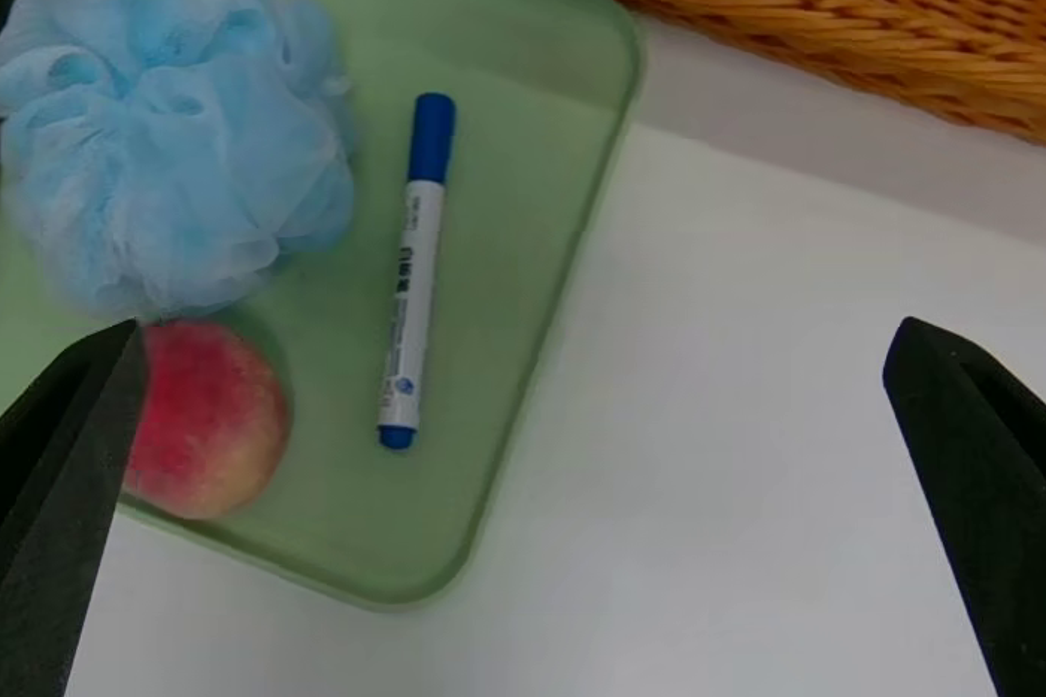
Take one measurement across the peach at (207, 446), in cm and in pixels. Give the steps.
Real span ≈ 6.9 cm
Edges: (199, 518), (222, 327)
Span in pixels = √((222 − 199)² + (518 − 327)²) = 192 px
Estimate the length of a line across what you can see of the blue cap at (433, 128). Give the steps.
Real span ≈ 3.7 cm
Edges: (428, 180), (437, 94)
Span in pixels = √((437 − 428)² + (180 − 94)²) = 86 px
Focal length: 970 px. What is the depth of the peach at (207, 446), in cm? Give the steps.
Distance from the camera = focal length × real span ÷ span in pixels = 970 × 6.9 ÷ 192 = 34.9 cm
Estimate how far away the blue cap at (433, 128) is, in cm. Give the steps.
Distance from the camera = focal length × real span ÷ span in pixels = 970 × 3.7 ÷ 86 = 41.7 cm
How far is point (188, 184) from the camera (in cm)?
31.9
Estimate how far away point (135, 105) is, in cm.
31.6
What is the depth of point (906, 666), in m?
0.355
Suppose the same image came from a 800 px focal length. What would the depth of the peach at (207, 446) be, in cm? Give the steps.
Distance from the camera = focal length × real span ÷ span in pixels = 800 × 6.9 ÷ 192 = 28.8 cm
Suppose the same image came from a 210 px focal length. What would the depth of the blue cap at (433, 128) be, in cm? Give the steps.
Distance from the camera = focal length × real span ÷ span in pixels = 210 × 3.7 ÷ 86 = 9.0 cm
